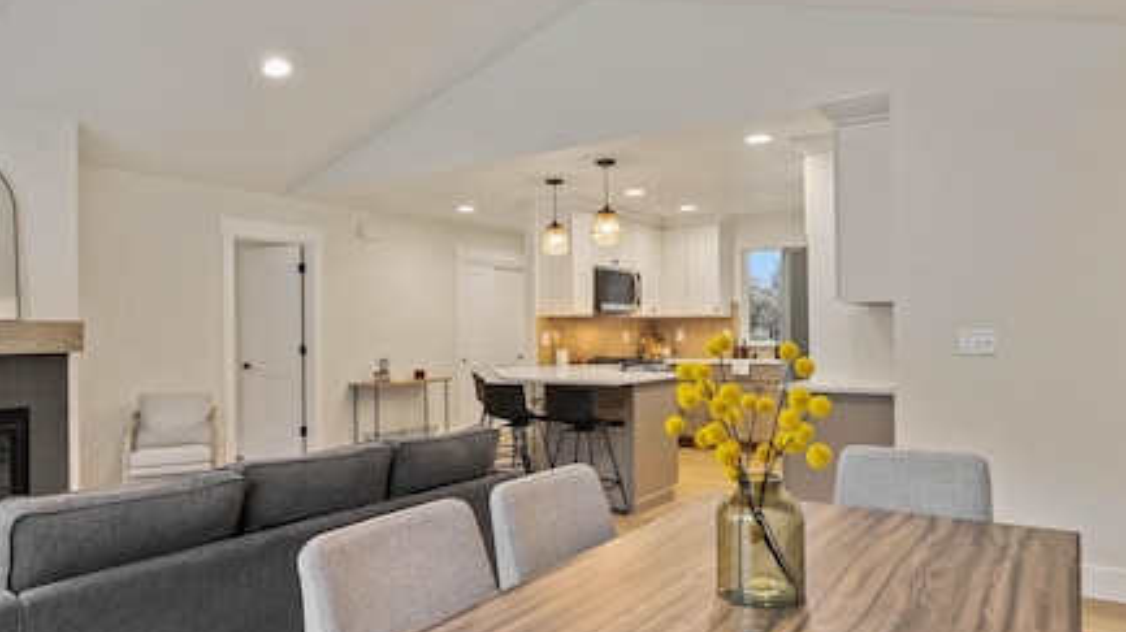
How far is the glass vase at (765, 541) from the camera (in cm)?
143.0
